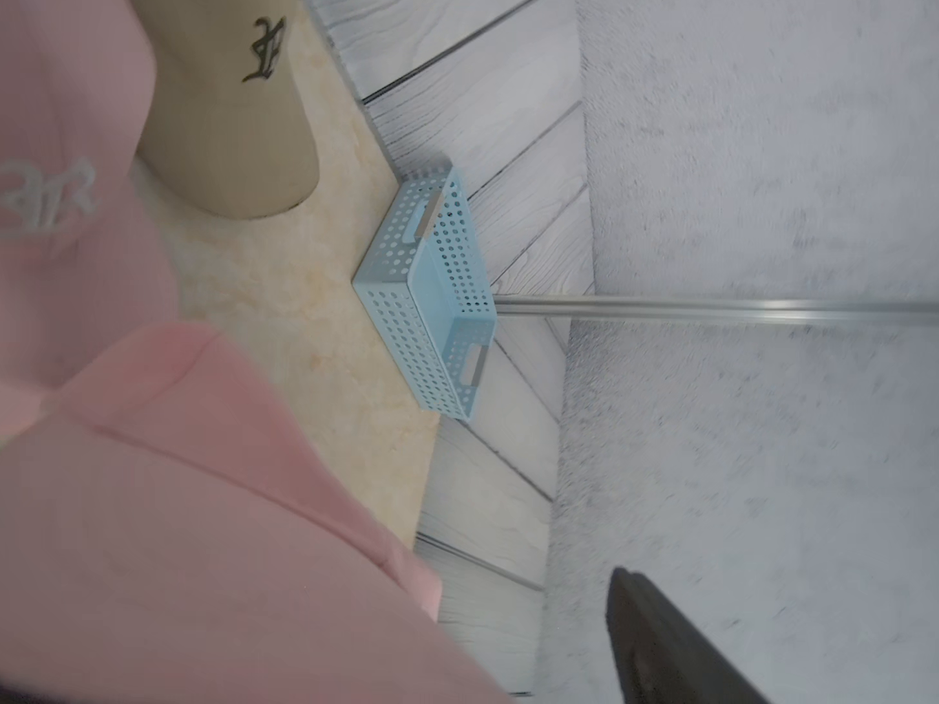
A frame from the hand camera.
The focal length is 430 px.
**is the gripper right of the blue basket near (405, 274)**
yes

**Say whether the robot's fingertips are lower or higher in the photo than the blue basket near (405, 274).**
lower

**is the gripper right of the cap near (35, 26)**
yes

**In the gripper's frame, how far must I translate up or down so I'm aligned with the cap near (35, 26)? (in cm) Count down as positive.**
-11.1

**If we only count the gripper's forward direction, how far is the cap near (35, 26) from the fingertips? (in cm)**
11.8

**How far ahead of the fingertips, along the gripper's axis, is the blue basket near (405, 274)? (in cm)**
38.1

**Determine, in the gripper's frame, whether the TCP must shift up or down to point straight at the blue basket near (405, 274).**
down

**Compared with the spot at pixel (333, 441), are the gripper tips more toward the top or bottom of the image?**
bottom

